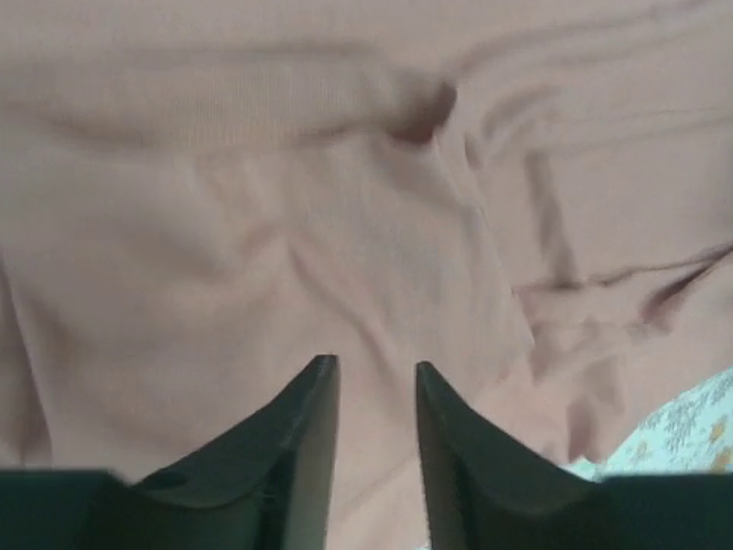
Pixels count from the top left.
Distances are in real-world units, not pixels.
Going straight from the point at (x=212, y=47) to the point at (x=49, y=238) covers 76 millimetres.
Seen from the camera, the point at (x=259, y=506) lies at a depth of 60 millimetres.
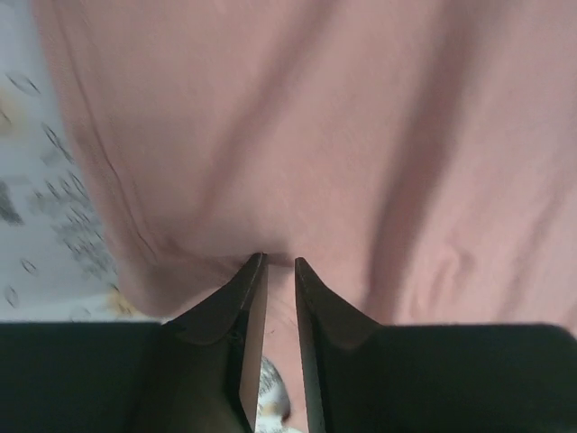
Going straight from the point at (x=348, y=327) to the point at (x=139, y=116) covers 88 millimetres.
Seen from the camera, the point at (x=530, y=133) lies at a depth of 165 millimetres.
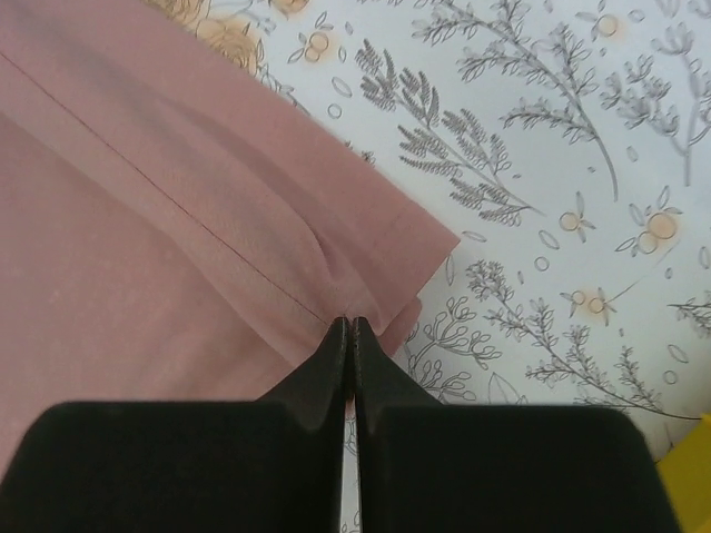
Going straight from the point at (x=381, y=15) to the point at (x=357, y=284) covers 123 millimetres.
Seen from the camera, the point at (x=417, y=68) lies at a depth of 198 millimetres.
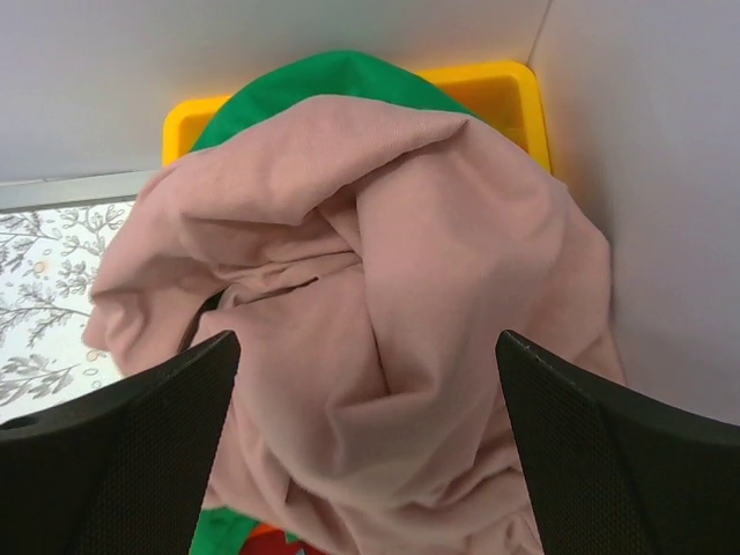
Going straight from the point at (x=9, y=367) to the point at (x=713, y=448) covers 446 millimetres.
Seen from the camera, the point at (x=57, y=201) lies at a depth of 381 millimetres.
